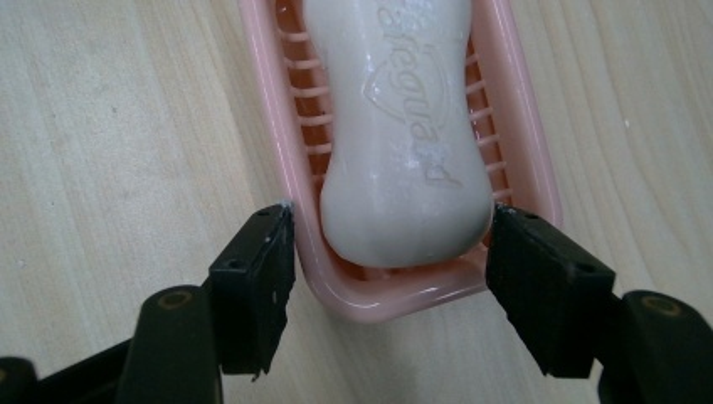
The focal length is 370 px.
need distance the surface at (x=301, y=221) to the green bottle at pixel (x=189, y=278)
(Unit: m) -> This photo doesn't show any green bottle.
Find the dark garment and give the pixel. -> I'd need a view that shows the dark garment, and this one doesn't.
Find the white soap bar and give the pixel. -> (x=396, y=143)
